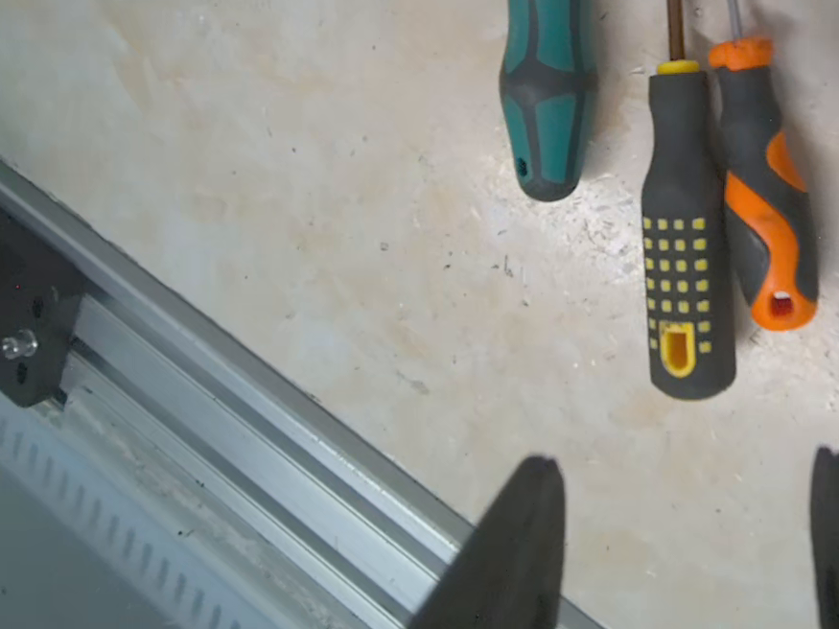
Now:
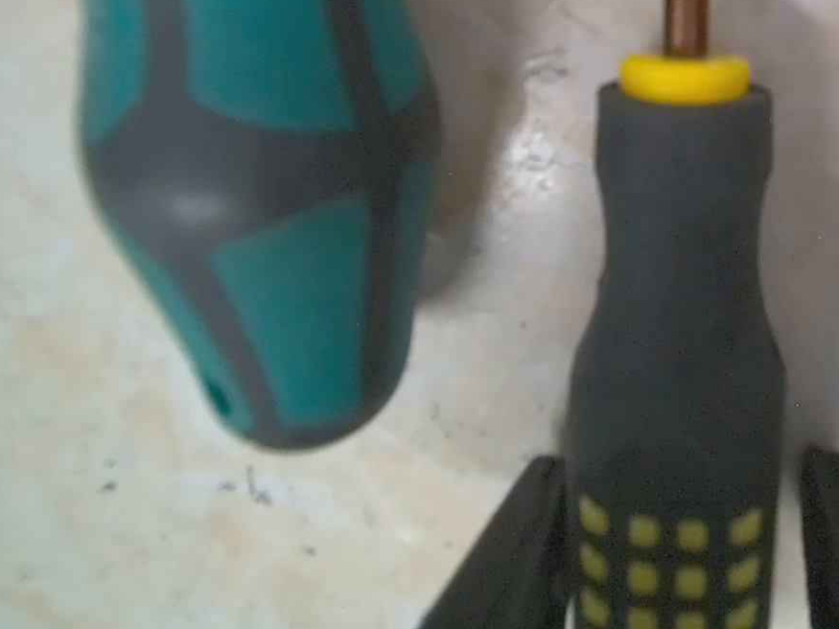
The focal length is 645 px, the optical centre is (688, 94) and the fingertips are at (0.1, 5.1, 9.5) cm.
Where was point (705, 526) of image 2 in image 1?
[683, 221]
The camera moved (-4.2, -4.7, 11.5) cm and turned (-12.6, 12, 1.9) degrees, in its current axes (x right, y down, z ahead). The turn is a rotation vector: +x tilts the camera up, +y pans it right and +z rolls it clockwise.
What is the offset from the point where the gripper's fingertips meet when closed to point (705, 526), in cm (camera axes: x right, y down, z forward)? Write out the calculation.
In image 1: (683, 221)
Lens distortion: small
Corrected for the turn = (683, 221) rotated by (12.6, -12, -1.9) degrees = (548, 81)
Disparity in y = 81 - 526 = -445 px
Pixels from centre = 81 - 94 = -13 px
Depth = (focal length · move down - pixels from centre · move ahead) / disparity = (645 · (-4.7) - (-13) · 11.5) / (-445) = (-3031.5 - (-149.5)) / (-445) = -2882 / (-445) = 6.5 cm
Right of the camera ≈ 0.2 cm
Down from the camera ≈ 4.0 cm
Offset = (right, down, depth) - fingertips = (0.2, 4.0, 6.5) - (0.1, 5.1, 9.5) = (0.1, -1.1, -3.0) cm
Would the fingertips close on that exact spot? no
